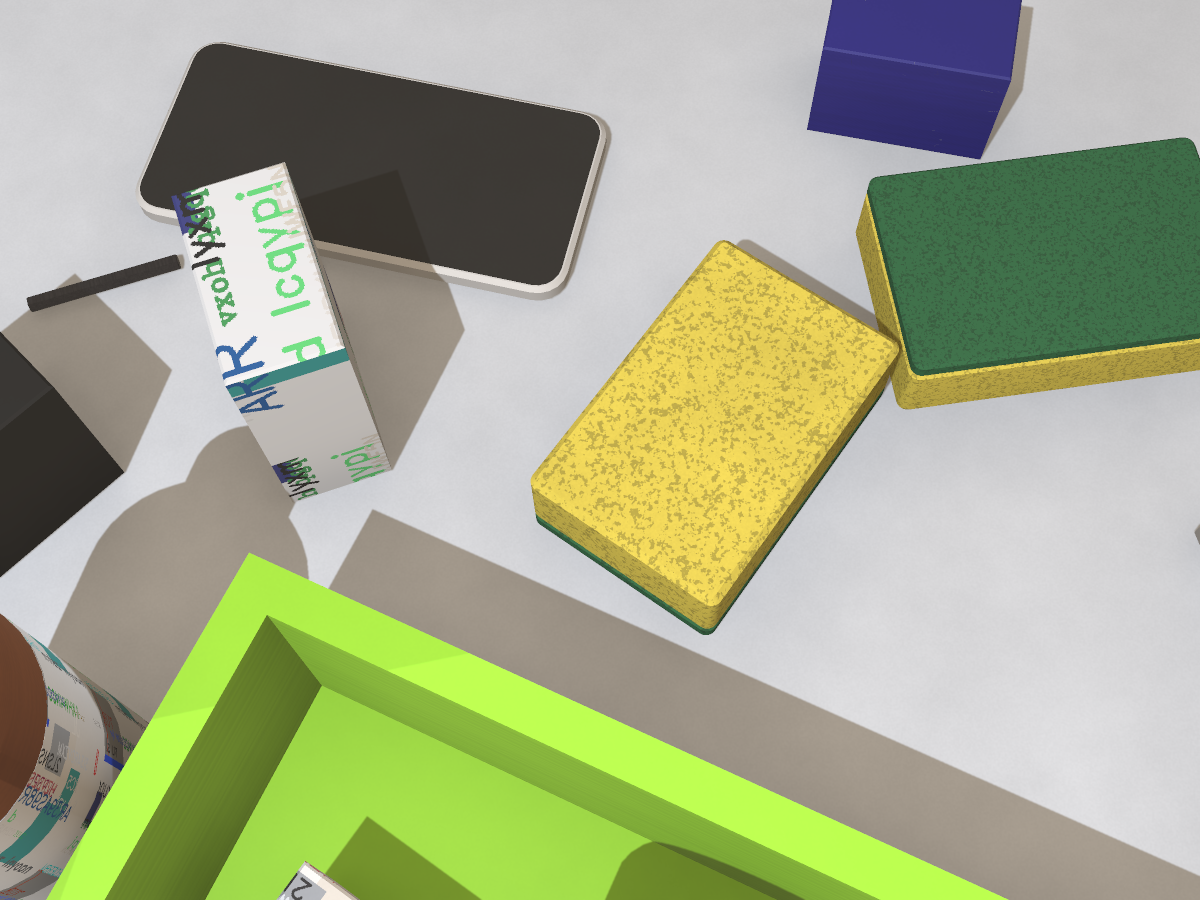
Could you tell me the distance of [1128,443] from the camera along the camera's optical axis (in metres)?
0.458

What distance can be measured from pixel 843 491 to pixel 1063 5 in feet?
0.673

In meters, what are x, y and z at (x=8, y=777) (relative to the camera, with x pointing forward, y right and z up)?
(0.299, -0.120, -0.066)

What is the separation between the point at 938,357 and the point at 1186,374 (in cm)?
9.1

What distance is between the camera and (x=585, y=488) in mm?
420

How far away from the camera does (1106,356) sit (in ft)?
1.461

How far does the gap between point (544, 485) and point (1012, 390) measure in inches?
5.98

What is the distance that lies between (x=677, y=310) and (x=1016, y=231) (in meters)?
0.108

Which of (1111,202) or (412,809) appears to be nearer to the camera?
(412,809)

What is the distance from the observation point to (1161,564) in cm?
44.3

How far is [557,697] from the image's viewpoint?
354 millimetres

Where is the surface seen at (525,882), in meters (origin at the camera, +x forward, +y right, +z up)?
(0.407, -0.021, -0.119)

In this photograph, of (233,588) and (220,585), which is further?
(220,585)

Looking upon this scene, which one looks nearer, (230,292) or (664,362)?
(230,292)

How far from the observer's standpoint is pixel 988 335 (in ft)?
1.439

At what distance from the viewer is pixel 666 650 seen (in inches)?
17.12

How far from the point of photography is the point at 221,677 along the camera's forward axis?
1.171 feet
